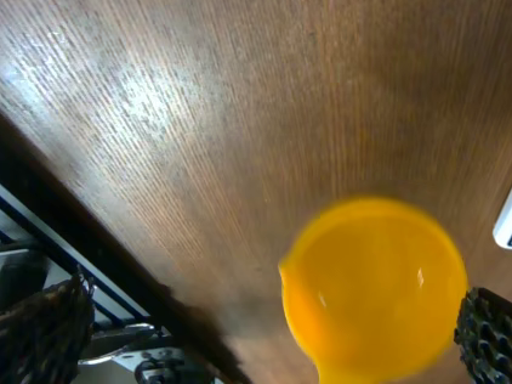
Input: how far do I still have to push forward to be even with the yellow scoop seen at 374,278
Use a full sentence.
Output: The forward offset of the yellow scoop seen at 374,278 from the gripper's fingertips along the gripper's axis is 4.7 cm.
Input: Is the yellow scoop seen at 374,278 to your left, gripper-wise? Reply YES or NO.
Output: NO
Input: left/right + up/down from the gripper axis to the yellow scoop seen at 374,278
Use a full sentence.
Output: To line the gripper up with the yellow scoop seen at 374,278 in its own frame, it should move 3.6 cm right and 3.4 cm down.
